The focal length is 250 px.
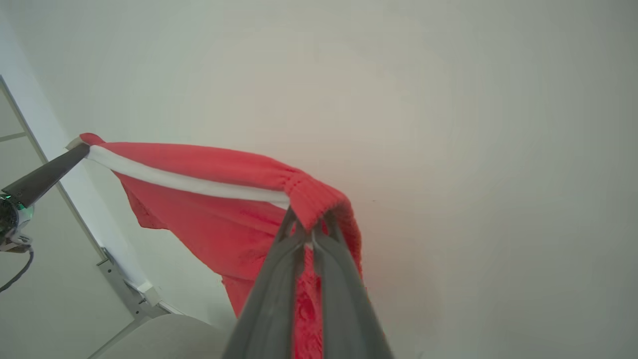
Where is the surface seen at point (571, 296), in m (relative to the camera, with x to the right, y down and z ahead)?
(0.228, 0.089, 0.210)

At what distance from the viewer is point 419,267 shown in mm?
287

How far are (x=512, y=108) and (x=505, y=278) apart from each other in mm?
161

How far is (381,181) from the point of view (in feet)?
0.912

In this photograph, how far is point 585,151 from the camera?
0.174 metres

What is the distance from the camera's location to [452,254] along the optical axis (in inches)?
10.23

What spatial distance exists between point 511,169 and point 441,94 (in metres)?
0.088

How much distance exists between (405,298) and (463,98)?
24.2cm

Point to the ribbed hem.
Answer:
(311, 197)

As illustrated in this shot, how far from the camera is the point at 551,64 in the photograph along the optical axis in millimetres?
182

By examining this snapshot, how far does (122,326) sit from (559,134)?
4.796 ft

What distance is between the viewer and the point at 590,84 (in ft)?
0.543

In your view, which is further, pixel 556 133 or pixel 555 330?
pixel 555 330

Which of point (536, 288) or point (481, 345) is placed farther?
point (481, 345)

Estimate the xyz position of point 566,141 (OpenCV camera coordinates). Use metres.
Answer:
(0.187, -0.043, 0.178)

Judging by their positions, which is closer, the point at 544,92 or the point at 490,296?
the point at 544,92

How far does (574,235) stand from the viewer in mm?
195

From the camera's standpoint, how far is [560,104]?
0.183 m
